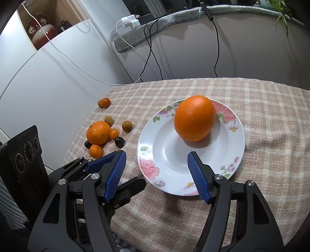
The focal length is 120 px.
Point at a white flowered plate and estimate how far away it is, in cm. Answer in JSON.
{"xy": [153, 151], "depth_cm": 20.7}
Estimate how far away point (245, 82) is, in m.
0.23
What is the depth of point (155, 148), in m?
0.21
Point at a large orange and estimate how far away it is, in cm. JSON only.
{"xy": [194, 117], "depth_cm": 15.9}
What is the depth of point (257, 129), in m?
0.15
